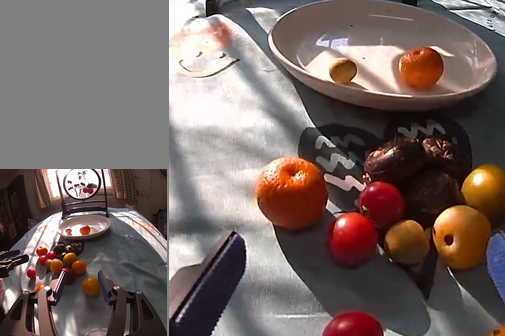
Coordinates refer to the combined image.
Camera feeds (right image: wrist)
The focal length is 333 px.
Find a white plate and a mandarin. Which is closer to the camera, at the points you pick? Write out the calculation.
White plate: at (468, 48), depth ≈ 39.9 cm
Mandarin: at (291, 192), depth ≈ 18.8 cm
Compare the depths: 18.8 < 39.9
Closer to the camera: mandarin
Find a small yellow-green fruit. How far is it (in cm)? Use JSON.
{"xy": [342, 70], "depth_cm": 31.2}
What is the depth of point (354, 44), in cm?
39.2
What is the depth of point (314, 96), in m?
0.307
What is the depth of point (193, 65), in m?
0.332
